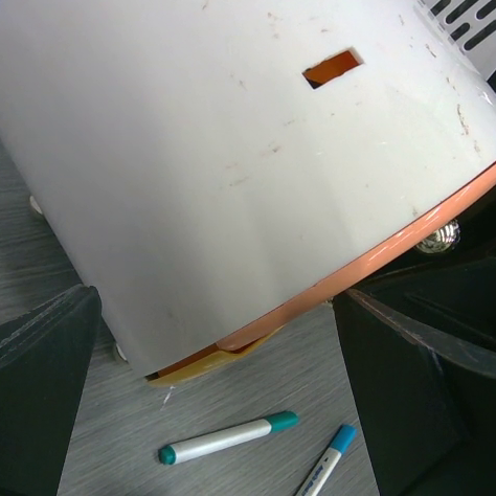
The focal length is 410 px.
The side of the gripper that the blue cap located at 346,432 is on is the right.
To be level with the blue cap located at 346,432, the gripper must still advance 25 mm.
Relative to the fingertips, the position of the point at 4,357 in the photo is lower.
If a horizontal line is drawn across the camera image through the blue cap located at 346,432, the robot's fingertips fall above it.
